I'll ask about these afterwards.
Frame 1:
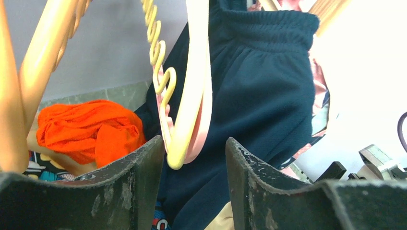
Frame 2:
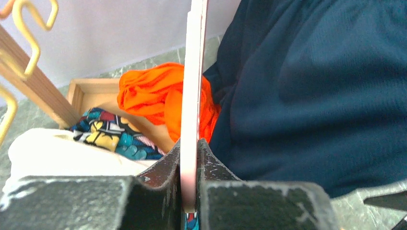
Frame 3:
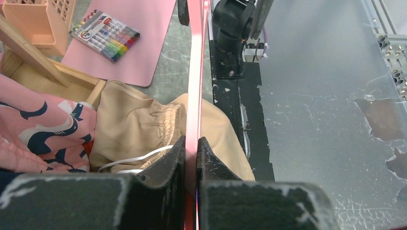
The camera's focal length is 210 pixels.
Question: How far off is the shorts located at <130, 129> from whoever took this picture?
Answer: about 15.6 inches

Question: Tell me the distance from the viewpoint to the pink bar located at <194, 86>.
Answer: about 4.8 inches

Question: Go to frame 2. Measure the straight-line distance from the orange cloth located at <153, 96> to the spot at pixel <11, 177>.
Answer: about 12.7 inches

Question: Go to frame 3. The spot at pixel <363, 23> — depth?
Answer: about 24.6 inches

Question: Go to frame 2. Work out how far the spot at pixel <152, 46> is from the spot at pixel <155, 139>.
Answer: about 11.0 inches

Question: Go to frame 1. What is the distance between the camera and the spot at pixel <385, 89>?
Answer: about 24.3 inches

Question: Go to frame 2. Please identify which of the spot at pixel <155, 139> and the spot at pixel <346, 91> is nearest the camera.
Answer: the spot at pixel <346, 91>

